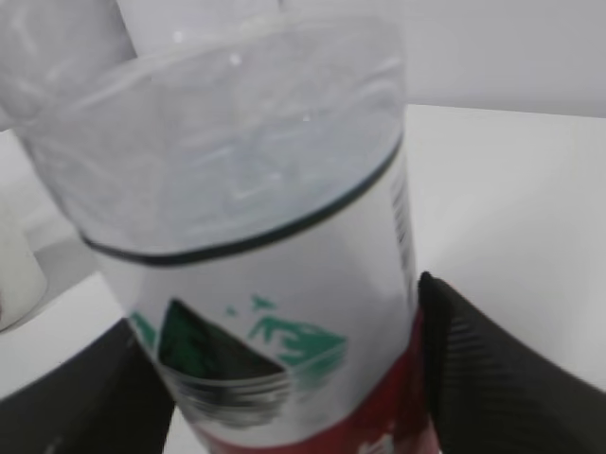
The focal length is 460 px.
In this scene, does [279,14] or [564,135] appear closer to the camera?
[564,135]

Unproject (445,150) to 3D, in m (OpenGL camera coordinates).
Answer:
(0.095, 0.040, -0.315)

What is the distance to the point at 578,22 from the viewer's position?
0.307 m

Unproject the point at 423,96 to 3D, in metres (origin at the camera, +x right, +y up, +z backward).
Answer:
(0.105, 0.101, -0.411)

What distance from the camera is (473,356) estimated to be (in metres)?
0.083

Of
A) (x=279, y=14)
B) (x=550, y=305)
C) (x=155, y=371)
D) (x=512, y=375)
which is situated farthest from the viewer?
(x=279, y=14)

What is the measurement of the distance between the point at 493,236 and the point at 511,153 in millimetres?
86

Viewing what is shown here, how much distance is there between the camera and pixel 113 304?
258 mm

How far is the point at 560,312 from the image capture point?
184mm

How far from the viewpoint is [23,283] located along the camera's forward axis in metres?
0.268

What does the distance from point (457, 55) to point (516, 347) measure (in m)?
0.333

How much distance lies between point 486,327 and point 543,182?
7.79 inches

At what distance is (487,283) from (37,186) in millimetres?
408

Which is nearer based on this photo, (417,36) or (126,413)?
(126,413)

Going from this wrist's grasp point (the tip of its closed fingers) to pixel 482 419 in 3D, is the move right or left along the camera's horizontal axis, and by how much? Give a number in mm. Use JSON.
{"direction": "right", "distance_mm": 31}

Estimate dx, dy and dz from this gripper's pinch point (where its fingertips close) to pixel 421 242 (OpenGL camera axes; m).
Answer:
(0.061, 0.008, -0.119)

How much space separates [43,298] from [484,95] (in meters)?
0.347

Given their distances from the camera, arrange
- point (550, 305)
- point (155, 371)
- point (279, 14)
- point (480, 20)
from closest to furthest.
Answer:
1. point (155, 371)
2. point (550, 305)
3. point (480, 20)
4. point (279, 14)

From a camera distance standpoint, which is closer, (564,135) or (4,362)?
(4,362)

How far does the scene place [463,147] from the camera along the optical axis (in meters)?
0.314

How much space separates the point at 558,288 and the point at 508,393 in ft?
0.477

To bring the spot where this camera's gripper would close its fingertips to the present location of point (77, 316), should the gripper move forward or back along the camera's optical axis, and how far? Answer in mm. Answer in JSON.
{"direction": "forward", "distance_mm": 135}

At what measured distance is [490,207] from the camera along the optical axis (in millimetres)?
252

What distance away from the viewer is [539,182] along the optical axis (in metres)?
0.260

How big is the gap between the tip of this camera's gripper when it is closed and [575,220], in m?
0.170

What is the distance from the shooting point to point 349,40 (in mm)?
420

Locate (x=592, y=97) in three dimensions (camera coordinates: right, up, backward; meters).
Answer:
(0.200, 0.078, -0.326)
